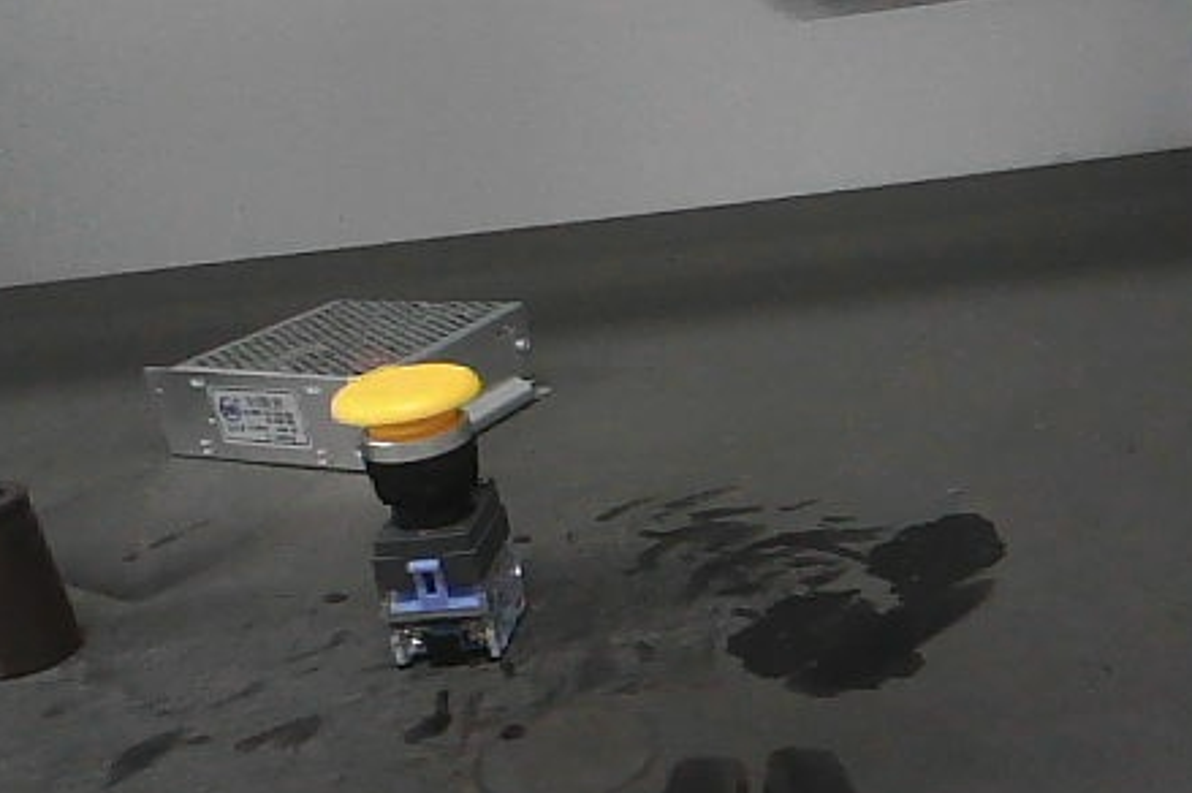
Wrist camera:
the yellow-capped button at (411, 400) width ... 3.4 cm.
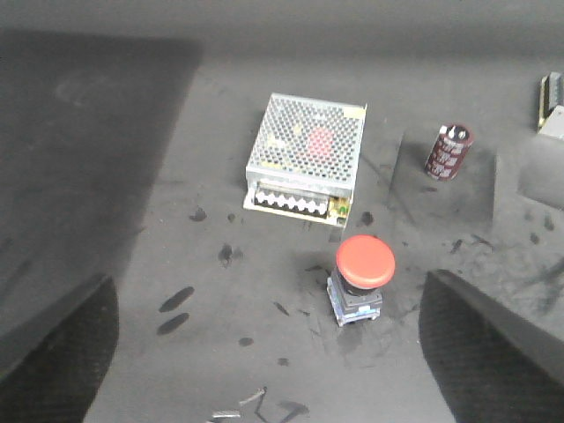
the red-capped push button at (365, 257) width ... 3.8 cm.
